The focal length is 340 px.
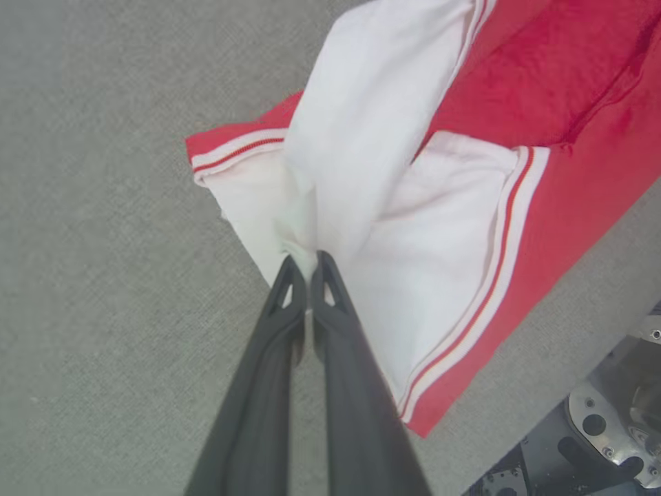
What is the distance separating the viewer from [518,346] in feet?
0.69

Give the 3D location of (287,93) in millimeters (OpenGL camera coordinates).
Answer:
(-26, 95, -203)

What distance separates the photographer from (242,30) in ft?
0.67

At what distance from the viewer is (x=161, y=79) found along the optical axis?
0.682 ft

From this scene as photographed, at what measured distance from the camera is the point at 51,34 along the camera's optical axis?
21.8 cm

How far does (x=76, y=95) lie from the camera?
0.21 meters

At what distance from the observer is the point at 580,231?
0.20 meters

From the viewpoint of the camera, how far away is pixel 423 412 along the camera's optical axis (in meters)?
0.21

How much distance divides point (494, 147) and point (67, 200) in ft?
0.88

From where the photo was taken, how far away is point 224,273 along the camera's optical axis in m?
0.20

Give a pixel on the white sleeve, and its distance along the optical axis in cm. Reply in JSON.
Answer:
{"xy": [368, 104], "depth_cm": 16.7}

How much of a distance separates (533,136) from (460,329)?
0.411ft

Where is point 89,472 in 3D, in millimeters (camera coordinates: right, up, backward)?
(-154, -144, -210)

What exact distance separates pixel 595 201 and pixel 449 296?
0.11 metres

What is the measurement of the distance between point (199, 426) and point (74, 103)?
0.22 m
